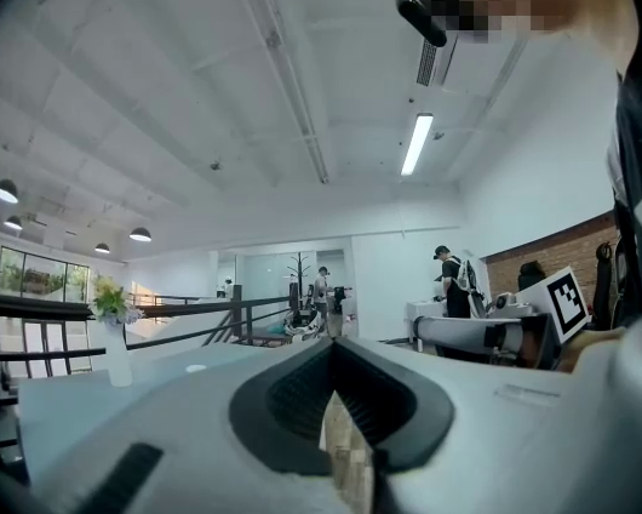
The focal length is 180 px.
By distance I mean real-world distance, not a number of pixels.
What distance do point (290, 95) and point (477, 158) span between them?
11.288 ft

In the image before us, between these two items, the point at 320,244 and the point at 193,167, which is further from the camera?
the point at 320,244

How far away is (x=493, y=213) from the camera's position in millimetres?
2388

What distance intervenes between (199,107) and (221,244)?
2931 mm

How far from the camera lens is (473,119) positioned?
1.838 m

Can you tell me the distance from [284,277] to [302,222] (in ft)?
7.003

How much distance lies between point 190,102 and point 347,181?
3188 millimetres

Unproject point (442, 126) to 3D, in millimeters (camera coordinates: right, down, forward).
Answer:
(1882, -2039, 2123)

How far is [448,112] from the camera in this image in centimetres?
185.6

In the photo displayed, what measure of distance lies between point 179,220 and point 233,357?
5.242m

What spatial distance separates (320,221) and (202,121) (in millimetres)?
2801

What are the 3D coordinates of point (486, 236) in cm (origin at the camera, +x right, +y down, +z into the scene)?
(305.7, -35.0, 264.2)

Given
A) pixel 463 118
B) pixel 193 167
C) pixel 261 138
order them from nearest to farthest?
pixel 463 118 → pixel 261 138 → pixel 193 167

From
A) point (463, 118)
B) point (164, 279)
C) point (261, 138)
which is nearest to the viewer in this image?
point (463, 118)

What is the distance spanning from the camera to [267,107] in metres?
2.149

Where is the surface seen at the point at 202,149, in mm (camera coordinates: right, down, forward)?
(-2264, -2001, 2842)

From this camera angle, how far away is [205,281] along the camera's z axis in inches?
163.45

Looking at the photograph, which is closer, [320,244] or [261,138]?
[261,138]

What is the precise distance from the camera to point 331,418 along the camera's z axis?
4.593 ft

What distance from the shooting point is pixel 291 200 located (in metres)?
3.940

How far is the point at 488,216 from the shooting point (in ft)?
8.255

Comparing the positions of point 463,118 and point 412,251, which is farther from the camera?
point 412,251

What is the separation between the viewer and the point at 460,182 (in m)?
3.165
